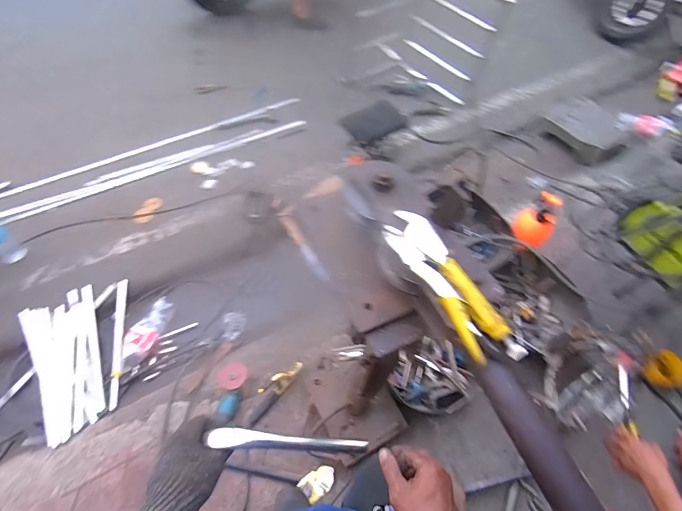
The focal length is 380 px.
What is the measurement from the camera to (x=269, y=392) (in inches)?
52.11

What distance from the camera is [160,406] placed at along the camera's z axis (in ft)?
4.306

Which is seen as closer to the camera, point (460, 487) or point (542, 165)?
point (460, 487)

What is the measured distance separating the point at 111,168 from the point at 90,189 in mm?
157

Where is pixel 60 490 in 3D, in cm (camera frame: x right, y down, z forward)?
(-85.8, 72.1, 116.2)

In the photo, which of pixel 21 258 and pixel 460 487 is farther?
pixel 21 258

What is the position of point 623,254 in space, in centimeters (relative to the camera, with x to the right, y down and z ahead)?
(96.4, -0.5, 129.5)

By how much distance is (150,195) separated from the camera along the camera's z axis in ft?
6.111

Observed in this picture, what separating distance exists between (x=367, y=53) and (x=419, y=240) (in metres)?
2.276

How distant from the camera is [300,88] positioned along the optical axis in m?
2.630

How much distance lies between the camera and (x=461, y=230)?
1.611 m

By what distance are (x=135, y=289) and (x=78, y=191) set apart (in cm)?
63.0

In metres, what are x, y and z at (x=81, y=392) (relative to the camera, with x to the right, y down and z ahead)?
(-0.931, 0.490, 1.356)

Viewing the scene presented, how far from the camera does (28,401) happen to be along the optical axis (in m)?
1.388

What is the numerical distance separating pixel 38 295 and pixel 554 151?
2.696 metres

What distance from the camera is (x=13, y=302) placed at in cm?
150.5

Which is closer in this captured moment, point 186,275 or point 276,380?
point 276,380

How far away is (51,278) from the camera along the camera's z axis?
1.617 metres

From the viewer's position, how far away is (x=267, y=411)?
1.323 m

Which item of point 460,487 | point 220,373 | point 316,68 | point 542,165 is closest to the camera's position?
point 460,487

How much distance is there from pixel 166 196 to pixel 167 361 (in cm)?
81.1

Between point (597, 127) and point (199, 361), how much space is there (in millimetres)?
2556

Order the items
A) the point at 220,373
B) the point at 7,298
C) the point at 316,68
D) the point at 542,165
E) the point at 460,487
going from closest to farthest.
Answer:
the point at 460,487
the point at 220,373
the point at 7,298
the point at 542,165
the point at 316,68
